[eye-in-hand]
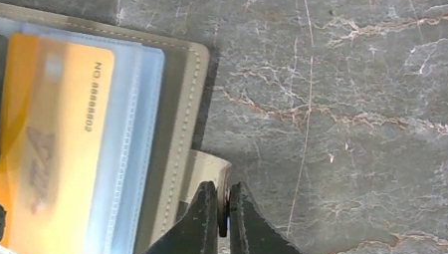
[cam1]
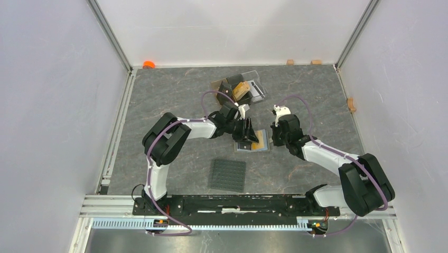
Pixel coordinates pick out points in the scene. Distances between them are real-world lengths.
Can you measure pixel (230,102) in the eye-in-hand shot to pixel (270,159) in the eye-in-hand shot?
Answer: About 2.8 cm.
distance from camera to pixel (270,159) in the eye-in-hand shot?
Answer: About 17.4 cm.
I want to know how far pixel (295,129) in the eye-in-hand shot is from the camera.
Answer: About 17.2 cm.
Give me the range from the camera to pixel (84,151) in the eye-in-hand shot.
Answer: About 15.8 cm.
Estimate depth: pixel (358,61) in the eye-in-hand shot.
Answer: About 16.9 cm.
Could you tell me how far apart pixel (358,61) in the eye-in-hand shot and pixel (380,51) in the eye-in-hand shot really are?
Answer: About 0.9 cm.
